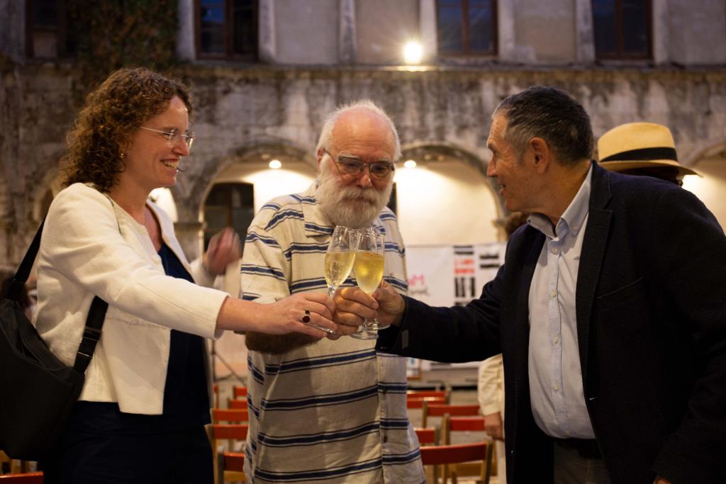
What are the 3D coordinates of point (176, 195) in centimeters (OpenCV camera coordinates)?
(-309, -76, 1323)

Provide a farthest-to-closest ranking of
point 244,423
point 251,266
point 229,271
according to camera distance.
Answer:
1. point 244,423
2. point 229,271
3. point 251,266

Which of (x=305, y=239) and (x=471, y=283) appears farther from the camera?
(x=471, y=283)

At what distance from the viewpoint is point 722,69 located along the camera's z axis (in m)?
14.1

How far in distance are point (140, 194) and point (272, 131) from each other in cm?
1123

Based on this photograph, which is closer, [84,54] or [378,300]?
[378,300]

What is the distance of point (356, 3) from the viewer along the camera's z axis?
46.0ft

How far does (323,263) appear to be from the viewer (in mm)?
2674

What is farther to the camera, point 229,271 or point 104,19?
point 104,19

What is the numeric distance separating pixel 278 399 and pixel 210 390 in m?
0.22

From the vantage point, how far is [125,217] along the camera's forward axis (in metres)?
2.34

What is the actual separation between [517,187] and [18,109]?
1246 cm

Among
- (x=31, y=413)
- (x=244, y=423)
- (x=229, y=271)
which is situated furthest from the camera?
(x=244, y=423)

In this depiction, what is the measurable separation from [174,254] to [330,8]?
39.4 ft

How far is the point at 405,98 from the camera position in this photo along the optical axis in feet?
44.6

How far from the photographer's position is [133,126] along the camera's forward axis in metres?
2.38

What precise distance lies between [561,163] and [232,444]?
14.2ft

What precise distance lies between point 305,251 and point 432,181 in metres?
13.3

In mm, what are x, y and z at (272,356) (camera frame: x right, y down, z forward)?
(-292, 369, 2582)

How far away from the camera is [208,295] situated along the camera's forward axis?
205cm

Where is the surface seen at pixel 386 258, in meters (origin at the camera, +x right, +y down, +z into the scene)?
(0.08, 0.06, 2.82)

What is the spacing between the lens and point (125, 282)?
2049mm

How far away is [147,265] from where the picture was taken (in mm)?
2125
